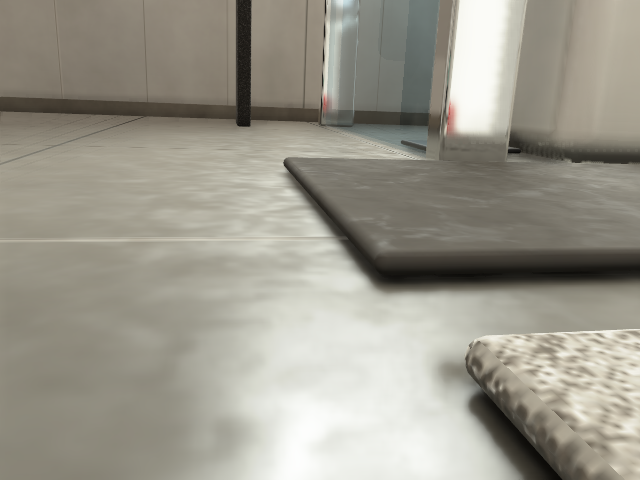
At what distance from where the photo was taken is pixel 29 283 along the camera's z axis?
269mm

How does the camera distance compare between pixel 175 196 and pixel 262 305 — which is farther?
pixel 175 196

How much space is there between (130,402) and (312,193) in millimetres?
333

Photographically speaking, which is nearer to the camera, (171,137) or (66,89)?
(171,137)

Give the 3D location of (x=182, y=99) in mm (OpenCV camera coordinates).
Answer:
(-526, -537, 2032)

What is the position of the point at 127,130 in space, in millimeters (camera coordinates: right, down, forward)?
(-459, -261, 1268)

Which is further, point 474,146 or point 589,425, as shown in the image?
point 474,146

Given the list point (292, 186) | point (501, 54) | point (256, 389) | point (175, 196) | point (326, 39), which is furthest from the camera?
point (326, 39)

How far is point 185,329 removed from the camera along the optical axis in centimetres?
22.5

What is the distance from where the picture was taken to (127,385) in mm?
180

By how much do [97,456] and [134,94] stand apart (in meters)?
2.049

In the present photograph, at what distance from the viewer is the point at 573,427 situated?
135mm

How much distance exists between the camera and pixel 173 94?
2021 millimetres

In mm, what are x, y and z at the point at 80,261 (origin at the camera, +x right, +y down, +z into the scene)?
(-138, 12, 306)

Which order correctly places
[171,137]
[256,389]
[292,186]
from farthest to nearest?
[171,137], [292,186], [256,389]

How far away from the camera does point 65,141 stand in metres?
0.958

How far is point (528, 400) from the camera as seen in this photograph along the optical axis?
5.90 inches

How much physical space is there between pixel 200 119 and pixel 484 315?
1.790 meters

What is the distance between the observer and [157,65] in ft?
6.510

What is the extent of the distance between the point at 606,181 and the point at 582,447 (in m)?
0.552

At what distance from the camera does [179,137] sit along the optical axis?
1.140 meters

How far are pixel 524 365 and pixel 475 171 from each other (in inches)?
19.96

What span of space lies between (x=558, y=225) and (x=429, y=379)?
224 mm
